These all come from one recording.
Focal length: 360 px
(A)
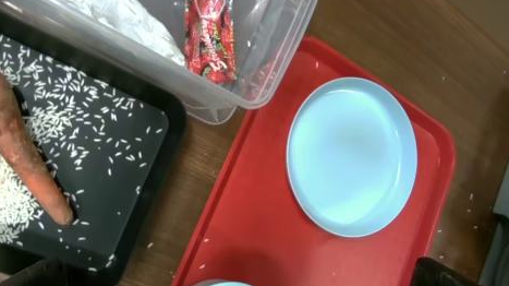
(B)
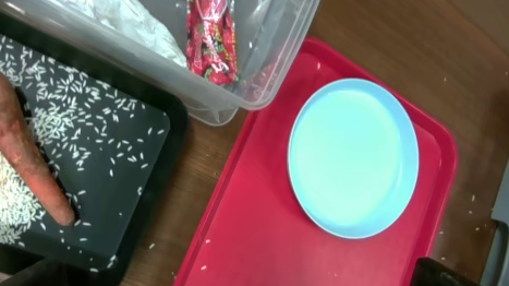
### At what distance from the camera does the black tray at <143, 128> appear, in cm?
34.5 cm

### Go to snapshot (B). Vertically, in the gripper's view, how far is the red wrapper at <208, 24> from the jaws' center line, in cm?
up: 3.0 cm

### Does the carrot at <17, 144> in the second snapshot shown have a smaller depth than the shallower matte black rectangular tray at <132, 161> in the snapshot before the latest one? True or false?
true

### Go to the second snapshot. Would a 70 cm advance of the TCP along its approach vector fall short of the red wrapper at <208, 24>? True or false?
false

